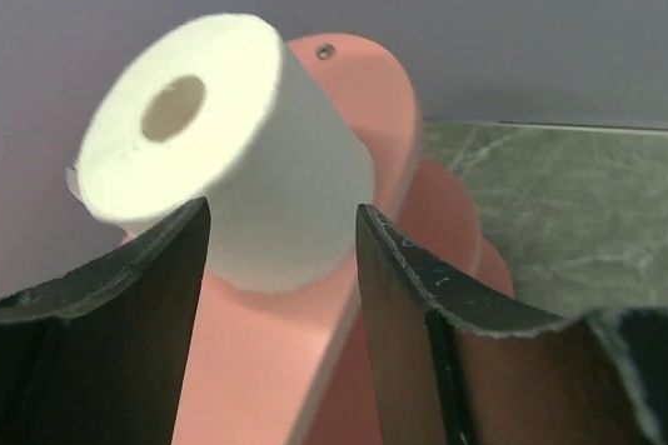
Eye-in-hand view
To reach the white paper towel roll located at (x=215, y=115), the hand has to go left.
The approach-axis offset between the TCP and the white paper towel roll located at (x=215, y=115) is 5.6 centimetres.
